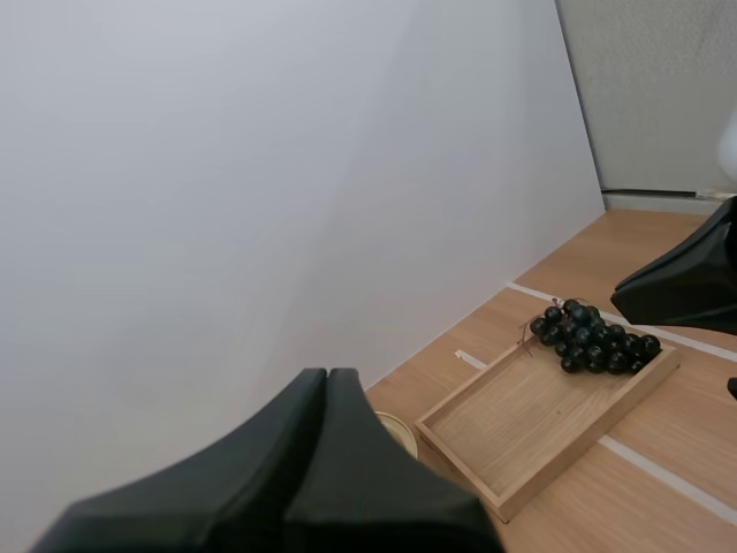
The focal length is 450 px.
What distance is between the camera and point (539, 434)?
47.8cm

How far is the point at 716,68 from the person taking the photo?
0.59 m

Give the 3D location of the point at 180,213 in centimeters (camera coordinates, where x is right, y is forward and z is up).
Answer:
(-23.0, 52.2, 7.2)

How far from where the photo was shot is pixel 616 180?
2.633 feet

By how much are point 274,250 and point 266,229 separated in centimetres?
2.9

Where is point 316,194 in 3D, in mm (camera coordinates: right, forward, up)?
(-80, 590, 107)

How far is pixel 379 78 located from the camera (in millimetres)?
594

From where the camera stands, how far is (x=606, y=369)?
1.640 ft

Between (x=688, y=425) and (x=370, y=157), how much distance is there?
1.552ft

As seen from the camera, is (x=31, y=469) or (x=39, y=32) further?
(x=31, y=469)

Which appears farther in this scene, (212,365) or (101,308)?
(212,365)

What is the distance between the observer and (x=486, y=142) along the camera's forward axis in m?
0.69

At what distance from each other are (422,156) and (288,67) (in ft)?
0.72

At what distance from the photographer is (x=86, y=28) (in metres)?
0.44

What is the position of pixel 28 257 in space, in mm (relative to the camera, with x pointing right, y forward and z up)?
(-366, 465, 19)

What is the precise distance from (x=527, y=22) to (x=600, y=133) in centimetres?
22.9

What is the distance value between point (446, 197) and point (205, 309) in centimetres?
37.7

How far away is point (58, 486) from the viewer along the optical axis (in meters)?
0.53

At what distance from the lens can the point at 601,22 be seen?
66.7 centimetres

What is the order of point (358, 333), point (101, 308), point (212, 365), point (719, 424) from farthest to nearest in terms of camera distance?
1. point (358, 333)
2. point (212, 365)
3. point (101, 308)
4. point (719, 424)

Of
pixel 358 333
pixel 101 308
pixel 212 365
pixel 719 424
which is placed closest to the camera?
pixel 719 424

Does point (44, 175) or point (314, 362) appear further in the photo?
point (314, 362)

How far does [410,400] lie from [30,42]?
586mm
